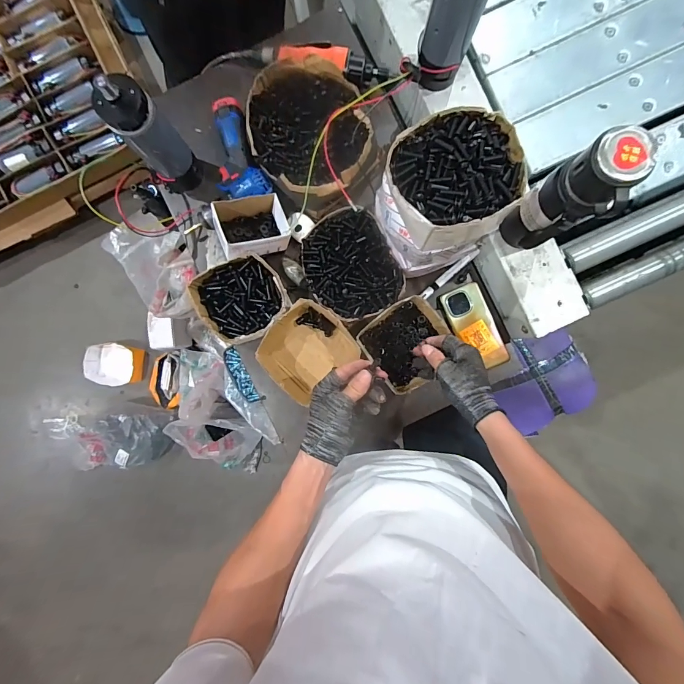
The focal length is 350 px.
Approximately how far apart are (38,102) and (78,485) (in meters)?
1.393

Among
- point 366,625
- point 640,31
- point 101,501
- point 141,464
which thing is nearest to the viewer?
point 366,625

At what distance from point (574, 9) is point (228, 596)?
1.019m

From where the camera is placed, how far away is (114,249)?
1134 millimetres

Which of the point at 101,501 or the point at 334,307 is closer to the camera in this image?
the point at 334,307

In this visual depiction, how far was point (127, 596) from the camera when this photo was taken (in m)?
1.431

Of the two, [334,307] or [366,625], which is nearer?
[366,625]

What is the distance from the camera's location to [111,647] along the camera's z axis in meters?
1.367

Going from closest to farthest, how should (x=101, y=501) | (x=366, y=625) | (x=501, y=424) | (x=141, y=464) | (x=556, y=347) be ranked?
(x=366, y=625) < (x=501, y=424) < (x=556, y=347) < (x=141, y=464) < (x=101, y=501)

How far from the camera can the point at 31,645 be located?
4.341 feet

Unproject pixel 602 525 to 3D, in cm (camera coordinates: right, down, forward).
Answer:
(25.7, 18.1, 34.2)

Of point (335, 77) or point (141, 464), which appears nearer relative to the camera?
point (335, 77)

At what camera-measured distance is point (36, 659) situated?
1.310m

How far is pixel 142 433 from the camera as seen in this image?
119.8cm

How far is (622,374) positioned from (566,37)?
124.0 cm

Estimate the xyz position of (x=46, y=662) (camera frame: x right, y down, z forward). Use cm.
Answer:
(-112.1, 121.7, 131.7)

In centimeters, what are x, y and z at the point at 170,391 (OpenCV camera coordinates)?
(-63.5, 18.5, 128.5)

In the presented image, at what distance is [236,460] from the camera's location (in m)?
1.280

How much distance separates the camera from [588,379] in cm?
98.6

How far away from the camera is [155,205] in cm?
72.5

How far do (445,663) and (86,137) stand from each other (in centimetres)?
159.6

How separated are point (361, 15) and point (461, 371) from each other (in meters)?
0.742

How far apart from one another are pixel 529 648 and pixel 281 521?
0.263 meters
